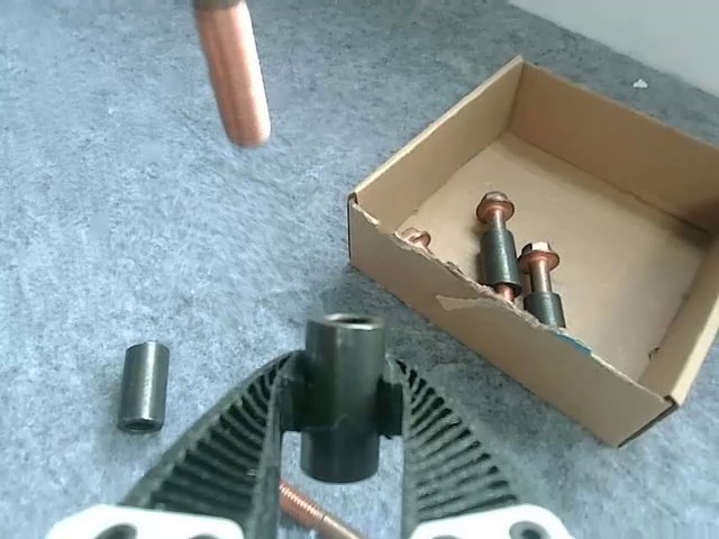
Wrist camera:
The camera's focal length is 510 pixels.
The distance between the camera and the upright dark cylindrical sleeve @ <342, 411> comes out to 4.5 inches.
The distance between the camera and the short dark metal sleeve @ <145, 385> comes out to 8.3 inches.
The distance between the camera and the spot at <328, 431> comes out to 4.5 inches.
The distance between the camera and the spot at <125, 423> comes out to 8.1 inches.
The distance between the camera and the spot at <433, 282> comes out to 8.8 inches.
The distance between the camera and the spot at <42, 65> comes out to 14.5 inches.
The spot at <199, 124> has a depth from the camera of 13.2 inches.
